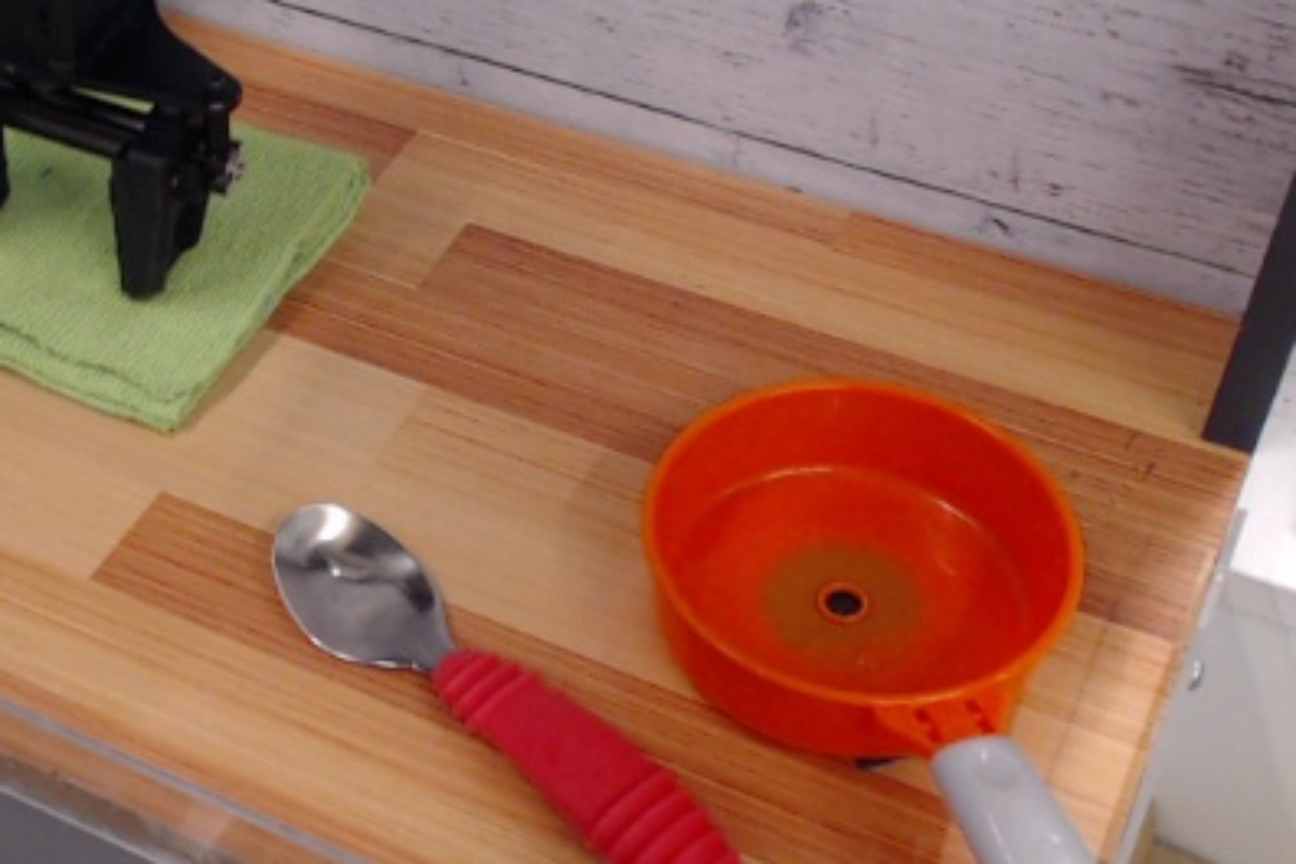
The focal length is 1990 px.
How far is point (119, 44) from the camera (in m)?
0.472
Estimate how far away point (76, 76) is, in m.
0.463
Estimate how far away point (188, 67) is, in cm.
46.7
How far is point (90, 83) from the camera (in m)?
0.463
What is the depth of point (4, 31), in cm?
46.1
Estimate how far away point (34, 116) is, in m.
0.486
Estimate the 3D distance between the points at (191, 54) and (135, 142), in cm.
2.6
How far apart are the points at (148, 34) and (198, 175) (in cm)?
3.5
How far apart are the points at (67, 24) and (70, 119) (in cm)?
3.4
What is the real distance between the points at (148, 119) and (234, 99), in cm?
3.0
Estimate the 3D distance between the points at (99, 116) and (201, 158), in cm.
2.9
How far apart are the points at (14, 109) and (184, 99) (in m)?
0.053
